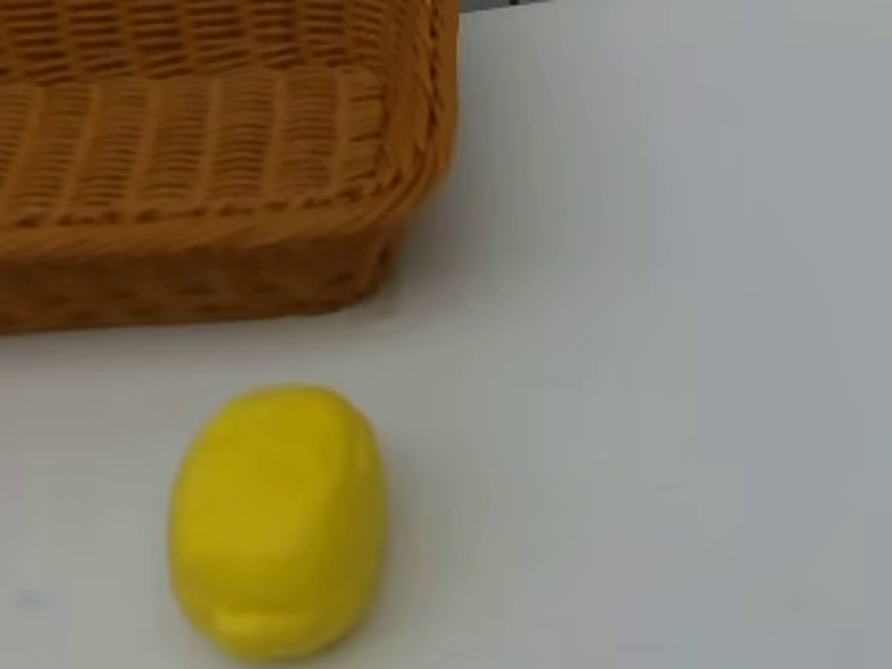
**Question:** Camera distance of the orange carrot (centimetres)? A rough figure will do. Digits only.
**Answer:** no orange carrot in view

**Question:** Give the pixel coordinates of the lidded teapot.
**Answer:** lidded teapot not visible

